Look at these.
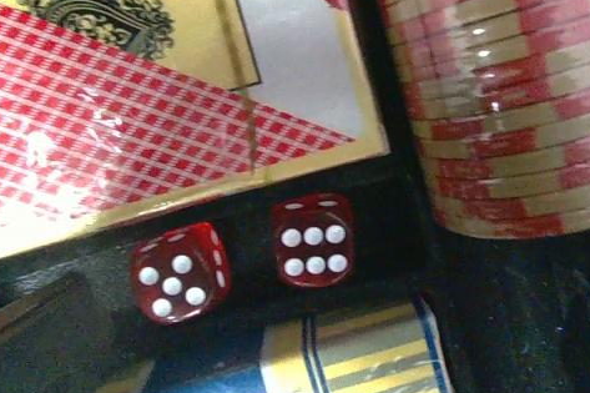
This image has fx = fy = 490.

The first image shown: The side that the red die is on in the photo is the left.
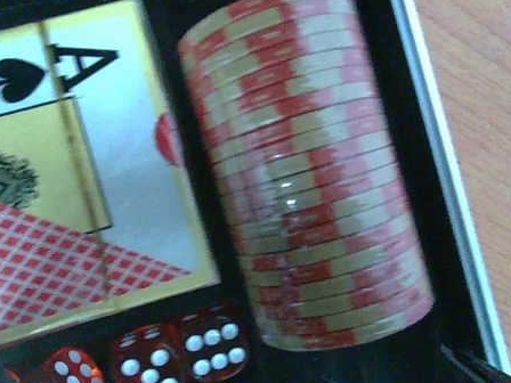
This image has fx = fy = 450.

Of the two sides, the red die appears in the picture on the left.
